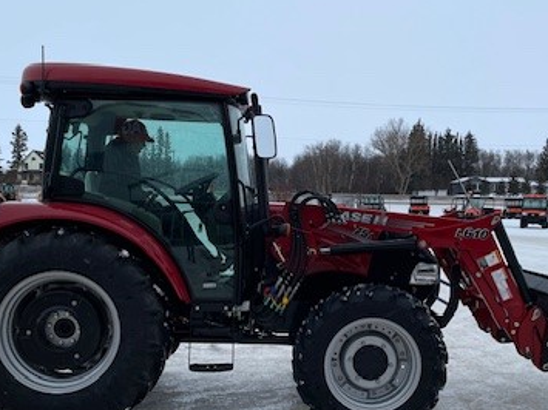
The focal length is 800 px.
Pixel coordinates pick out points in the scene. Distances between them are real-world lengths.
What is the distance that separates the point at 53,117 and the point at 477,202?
142 ft

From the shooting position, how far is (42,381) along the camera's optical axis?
4869mm

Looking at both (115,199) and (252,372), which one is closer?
(115,199)

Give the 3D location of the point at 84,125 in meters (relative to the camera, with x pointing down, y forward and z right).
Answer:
(-0.49, 5.05, -1.18)

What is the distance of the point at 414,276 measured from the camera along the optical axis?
535 centimetres

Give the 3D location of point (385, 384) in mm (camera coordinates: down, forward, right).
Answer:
(1109, 4876, 686)

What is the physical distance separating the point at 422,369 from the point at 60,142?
8.61ft

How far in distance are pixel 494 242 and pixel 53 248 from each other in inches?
112

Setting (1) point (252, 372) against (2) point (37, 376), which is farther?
(1) point (252, 372)

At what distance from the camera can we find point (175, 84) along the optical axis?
16.3 feet

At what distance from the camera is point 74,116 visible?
503 cm

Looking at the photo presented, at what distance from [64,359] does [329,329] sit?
5.38ft

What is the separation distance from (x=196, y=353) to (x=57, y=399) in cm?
226

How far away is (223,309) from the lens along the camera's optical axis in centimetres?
511

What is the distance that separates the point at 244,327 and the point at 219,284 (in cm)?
36

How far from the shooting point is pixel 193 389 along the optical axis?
19.8 feet

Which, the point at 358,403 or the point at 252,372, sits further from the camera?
the point at 252,372

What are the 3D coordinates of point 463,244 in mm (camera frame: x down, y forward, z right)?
(263, 5315, 1267)

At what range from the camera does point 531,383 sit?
21.2 feet

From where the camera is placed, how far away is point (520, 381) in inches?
256

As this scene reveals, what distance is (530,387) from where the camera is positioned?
6282 mm
